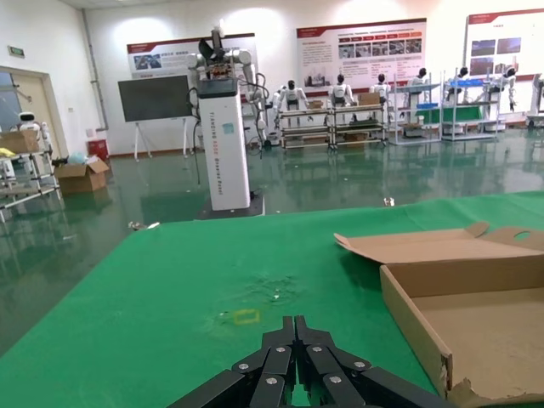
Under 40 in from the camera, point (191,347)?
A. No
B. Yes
B
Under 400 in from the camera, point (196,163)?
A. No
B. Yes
B
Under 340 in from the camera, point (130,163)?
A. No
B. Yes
B
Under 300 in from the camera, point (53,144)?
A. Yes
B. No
A
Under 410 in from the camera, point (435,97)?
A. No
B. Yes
B
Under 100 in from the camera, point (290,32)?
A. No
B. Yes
A
